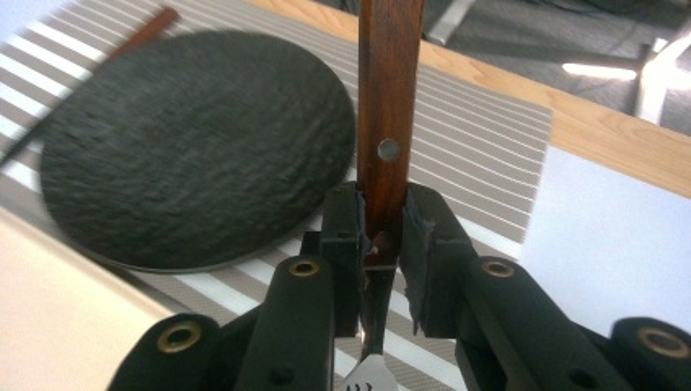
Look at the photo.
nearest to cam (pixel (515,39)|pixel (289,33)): pixel (289,33)
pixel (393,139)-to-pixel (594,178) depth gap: 19 cm
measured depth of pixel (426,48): 37 cm
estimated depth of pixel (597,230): 24 cm
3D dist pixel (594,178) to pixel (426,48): 20 cm
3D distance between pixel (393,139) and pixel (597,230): 24 cm
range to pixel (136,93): 27 cm
